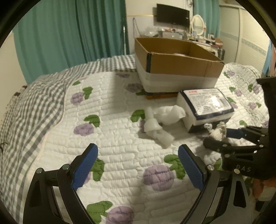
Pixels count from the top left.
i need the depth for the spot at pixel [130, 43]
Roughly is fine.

1.68 meters

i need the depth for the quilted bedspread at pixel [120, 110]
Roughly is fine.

0.23 meters

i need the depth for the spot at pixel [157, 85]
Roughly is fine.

0.21 meters

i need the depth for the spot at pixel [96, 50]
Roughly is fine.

1.68 meters

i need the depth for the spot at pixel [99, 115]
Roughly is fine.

0.23 meters

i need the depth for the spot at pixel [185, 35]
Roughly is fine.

1.50 meters

